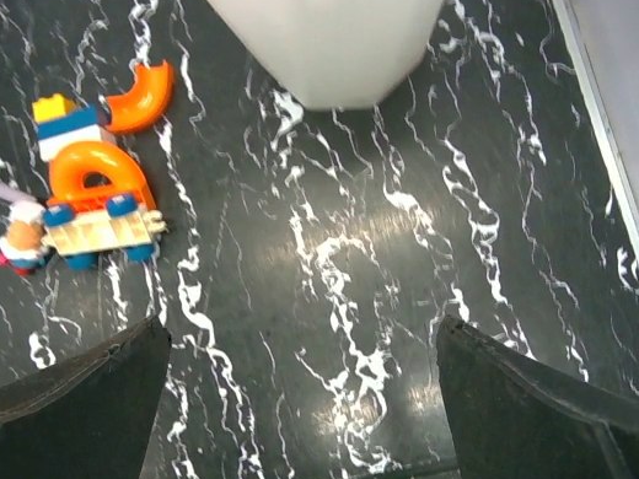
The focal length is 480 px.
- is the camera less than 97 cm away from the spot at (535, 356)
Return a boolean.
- True
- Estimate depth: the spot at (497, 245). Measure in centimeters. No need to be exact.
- Approximately 43 cm.
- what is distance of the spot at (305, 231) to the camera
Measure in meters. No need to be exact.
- Approximately 0.46 m.
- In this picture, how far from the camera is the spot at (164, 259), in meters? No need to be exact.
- Approximately 0.47 m.
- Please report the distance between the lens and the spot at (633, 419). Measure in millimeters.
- Approximately 71 mm.
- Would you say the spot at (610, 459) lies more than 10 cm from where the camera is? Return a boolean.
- False
